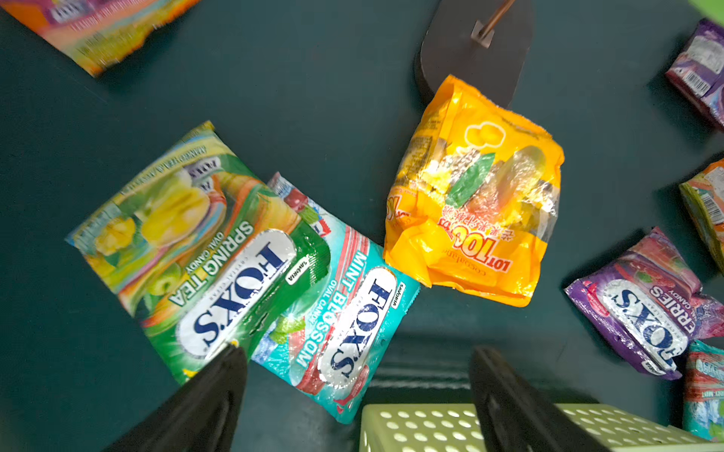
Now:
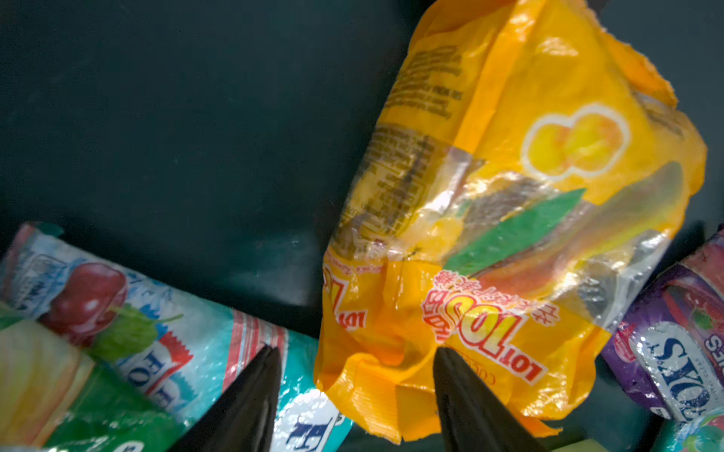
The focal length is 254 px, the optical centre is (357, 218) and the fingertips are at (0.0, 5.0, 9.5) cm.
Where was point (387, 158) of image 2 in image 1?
[416, 146]
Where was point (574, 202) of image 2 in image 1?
[493, 159]
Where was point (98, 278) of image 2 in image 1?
[299, 193]
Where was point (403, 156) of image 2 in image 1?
[422, 144]
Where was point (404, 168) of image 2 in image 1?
[423, 148]
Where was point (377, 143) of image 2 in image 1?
[410, 145]
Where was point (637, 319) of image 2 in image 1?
[598, 280]
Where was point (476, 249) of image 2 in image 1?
[458, 186]
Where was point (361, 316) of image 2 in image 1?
[407, 215]
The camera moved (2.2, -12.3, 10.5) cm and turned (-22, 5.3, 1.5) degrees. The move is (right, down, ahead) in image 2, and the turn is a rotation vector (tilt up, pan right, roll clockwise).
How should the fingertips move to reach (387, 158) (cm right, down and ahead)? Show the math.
Match in image 1: (416, 146)
Lens distortion: small, but non-square pixels can throw off triangulation
Depth ≈ 9.0 cm
Right of the camera = (x - centre x) × depth / focal length = (387 - 357) × 9.0 / 254 = 1.1 cm
Down from the camera = (y - centre y) × depth / focal length = (158 - 218) × 9.0 / 254 = -2.1 cm
From the fingertips = (right, down, depth) - fingertips = (1.1, -2.1, 9.0) - (0.0, 5.0, 9.5) = (1.1, -7.1, -0.5) cm
Between the fingers? no
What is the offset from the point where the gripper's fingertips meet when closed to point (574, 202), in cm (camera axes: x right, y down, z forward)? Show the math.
Match in image 1: (493, 159)
Lens distortion: small
With the camera's turn undone = (493, 159) rotated by (22, -5.3, -1.5) degrees = (483, 42)
Disparity in y = 42 - 202 = -160 px
Pixels from centre = 42 - 218 = -176 px
Depth = (focal length × move down - pixels from centre × move ahead) / disparity = (254 × (-12.3) - (-176) × 10.5) / (-160) = (-3124.2 - (-1848)) / (-160) = -1276.2 / (-160) = 8.0 cm
Right of the camera = (x - centre x) × depth / focal length = (574 - 357) × 8.0 / 254 = 6.8 cm
Down from the camera = (y - centre y) × depth / focal length = (202 - 218) × 8.0 / 254 = -0.5 cm
From the fingertips = (right, down, depth) - fingertips = (6.8, -0.5, 8.0) - (0.0, 5.0, 9.5) = (6.8, -5.5, -1.5) cm
Between the fingers? no
